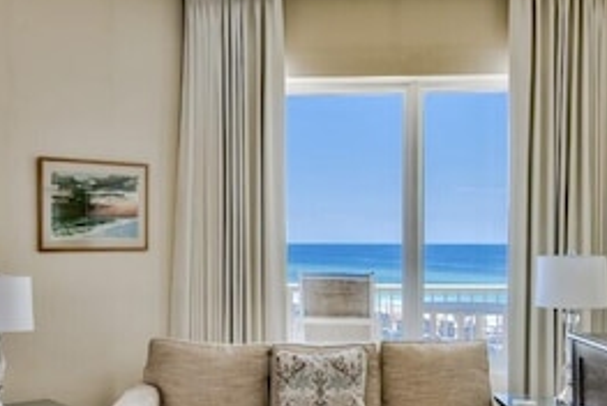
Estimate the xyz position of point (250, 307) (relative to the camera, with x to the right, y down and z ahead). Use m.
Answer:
(-0.31, 0.61, 4.54)

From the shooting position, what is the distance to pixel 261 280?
4.55 metres

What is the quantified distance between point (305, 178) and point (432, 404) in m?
1.53

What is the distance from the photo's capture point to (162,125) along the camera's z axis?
4592 millimetres

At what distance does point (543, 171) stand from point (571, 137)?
0.80ft

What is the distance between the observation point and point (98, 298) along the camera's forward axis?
431cm

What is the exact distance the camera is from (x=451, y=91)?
479 centimetres

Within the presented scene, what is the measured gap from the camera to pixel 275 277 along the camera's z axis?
4559 millimetres

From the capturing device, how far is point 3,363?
144 inches

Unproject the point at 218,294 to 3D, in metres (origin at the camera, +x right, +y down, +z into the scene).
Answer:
(-0.50, 0.53, 4.53)

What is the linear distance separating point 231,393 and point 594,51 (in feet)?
8.99

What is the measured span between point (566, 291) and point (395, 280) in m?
1.13

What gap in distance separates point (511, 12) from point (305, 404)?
2.47 meters

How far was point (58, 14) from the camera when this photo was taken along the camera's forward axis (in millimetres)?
4247

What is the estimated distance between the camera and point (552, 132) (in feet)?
14.8

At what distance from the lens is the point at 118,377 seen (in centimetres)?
437

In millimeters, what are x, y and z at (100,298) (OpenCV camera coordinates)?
(-1141, 538, 4323)

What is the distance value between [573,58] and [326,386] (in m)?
2.29
